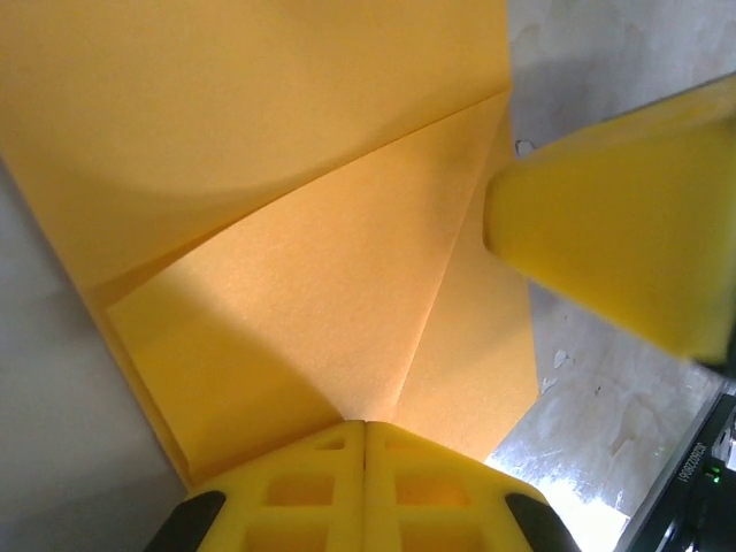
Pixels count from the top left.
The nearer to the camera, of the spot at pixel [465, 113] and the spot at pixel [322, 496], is the spot at pixel [322, 496].
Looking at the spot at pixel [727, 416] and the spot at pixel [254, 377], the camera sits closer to the spot at pixel [254, 377].
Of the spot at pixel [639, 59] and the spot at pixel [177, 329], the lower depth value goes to the spot at pixel [177, 329].
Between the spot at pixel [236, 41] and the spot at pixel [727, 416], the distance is 44.1 cm.
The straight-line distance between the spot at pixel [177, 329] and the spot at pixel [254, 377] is 1.6 cm.
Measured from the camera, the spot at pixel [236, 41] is 6.4 cm away.
